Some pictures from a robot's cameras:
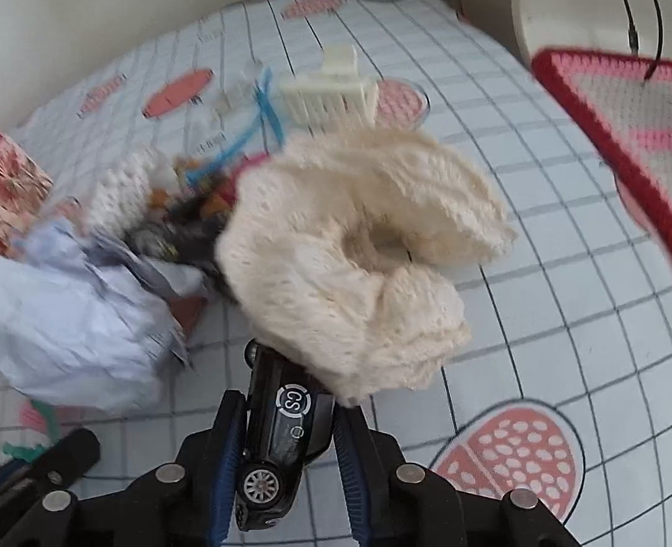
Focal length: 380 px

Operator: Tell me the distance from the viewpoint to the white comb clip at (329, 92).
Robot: 0.198 metres
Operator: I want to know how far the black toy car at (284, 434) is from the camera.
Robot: 0.098 metres
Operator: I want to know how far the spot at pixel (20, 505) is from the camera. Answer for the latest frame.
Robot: 0.084 metres
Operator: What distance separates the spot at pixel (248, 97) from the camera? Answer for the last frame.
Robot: 0.260 metres
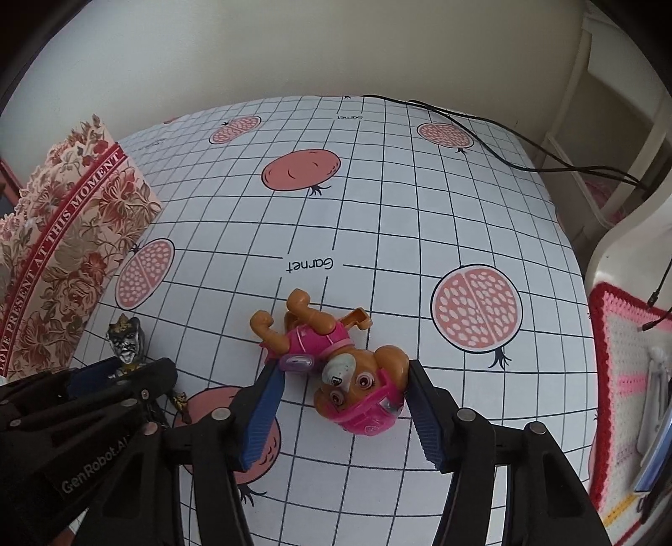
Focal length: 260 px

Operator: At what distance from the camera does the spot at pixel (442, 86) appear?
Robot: 0.277 metres
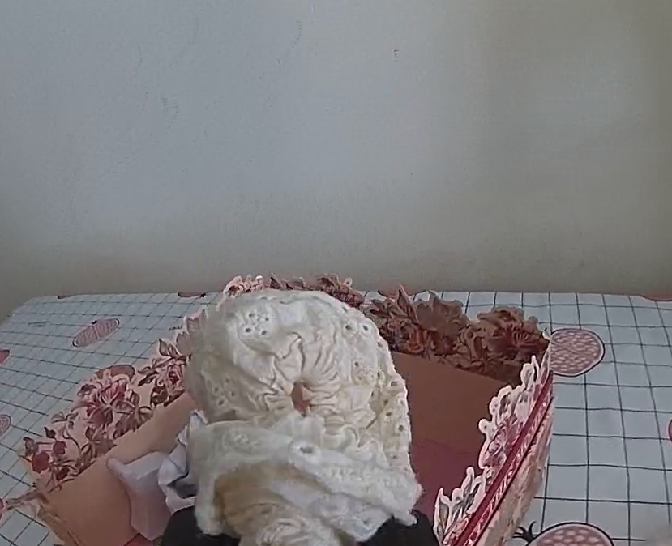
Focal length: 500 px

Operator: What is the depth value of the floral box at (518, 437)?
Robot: 0.220 metres
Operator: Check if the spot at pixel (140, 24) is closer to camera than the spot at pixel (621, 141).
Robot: Nope
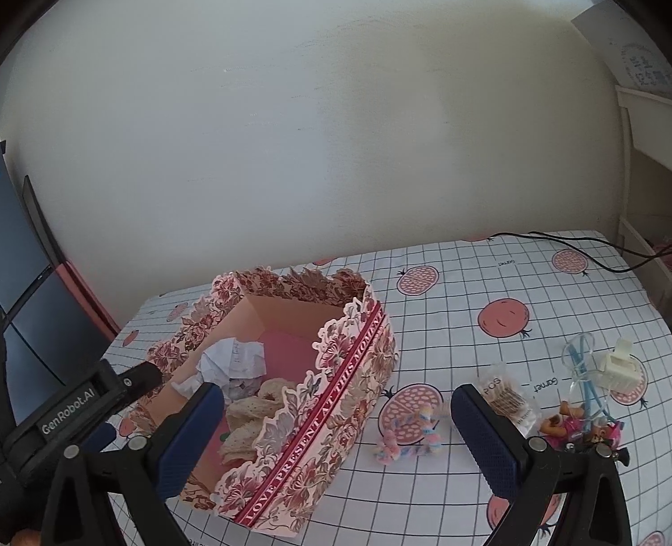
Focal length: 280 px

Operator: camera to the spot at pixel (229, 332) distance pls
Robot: 0.368 metres
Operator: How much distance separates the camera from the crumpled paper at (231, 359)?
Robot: 0.291 metres
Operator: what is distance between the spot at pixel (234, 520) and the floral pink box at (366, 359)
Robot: 0.173 metres
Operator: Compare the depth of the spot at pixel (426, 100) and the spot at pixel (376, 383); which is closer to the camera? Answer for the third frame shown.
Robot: The spot at pixel (376, 383)
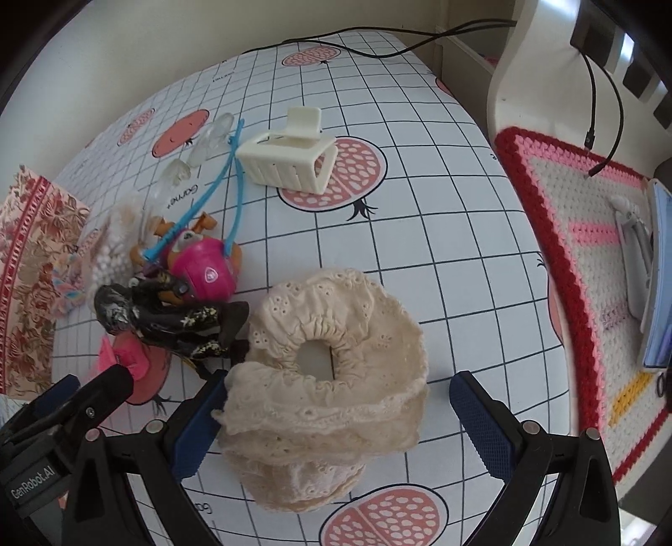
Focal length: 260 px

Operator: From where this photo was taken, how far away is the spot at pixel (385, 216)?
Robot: 0.138 metres
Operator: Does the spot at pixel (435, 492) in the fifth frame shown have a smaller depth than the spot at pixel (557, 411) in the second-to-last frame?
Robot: Yep
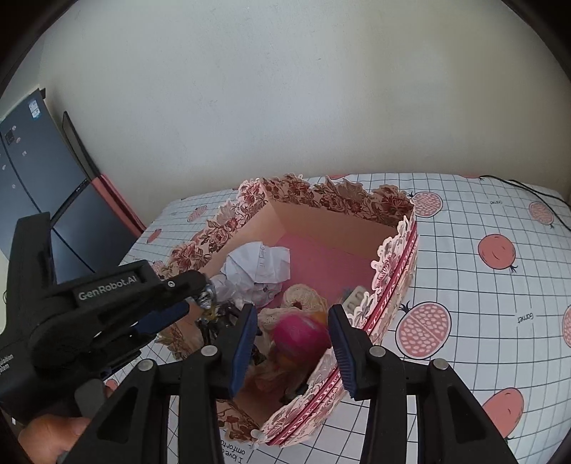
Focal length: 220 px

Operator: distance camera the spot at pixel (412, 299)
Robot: 0.226 metres
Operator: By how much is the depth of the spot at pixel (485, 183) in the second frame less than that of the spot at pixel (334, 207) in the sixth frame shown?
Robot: 0.055 metres
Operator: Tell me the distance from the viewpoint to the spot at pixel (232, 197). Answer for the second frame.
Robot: 0.199 metres
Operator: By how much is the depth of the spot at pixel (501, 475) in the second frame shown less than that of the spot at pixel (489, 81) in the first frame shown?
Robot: 0.120 metres
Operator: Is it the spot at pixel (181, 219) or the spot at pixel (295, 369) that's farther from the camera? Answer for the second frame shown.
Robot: The spot at pixel (181, 219)
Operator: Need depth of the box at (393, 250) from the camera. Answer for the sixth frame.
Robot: 0.150 metres
